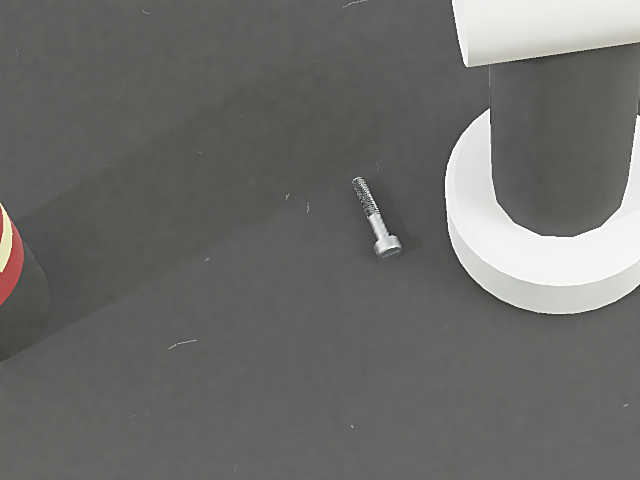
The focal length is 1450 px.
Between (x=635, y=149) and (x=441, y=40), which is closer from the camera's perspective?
(x=635, y=149)

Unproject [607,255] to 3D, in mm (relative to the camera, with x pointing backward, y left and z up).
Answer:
(-587, -116, -6)

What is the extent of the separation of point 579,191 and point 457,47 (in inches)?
5.84

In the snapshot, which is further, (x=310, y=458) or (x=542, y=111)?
(x=310, y=458)

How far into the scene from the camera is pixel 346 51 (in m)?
0.692

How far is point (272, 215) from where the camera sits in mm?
655

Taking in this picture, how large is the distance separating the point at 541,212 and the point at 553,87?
0.293 ft

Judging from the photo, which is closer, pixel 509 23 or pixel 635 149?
pixel 509 23

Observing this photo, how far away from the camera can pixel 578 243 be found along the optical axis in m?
0.591

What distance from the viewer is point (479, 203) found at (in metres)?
0.605

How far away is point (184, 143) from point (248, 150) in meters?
0.031

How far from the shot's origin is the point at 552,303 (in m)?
0.603

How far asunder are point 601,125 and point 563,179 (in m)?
0.036

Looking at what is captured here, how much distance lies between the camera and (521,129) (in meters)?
0.533

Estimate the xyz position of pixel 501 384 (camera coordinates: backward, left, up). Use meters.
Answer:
(-0.604, -0.075, -0.060)

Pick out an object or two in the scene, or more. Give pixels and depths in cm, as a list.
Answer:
- bolt [385,241]: 62.9 cm

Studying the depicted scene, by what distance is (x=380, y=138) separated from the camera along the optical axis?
66.7 centimetres

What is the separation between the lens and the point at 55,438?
0.616m
